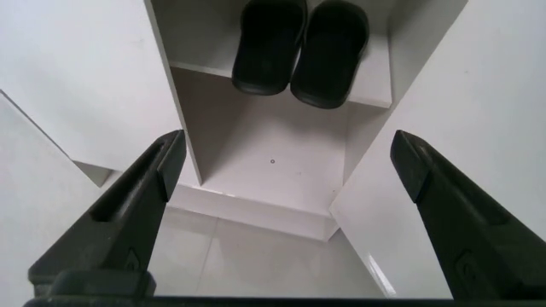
- depth at the black slippers at 300,47 (millimeters): 335
- depth to point 332,48 (millimeters): 325
- camera range to point 124,132 (millimeters): 376
- depth reading for point 335,50 (millimeters): 324
- viewer distance to point 88,122 (millimeters): 369
- Euclidean distance the black slippers at 300,47 to point 332,48 (millimeters): 37
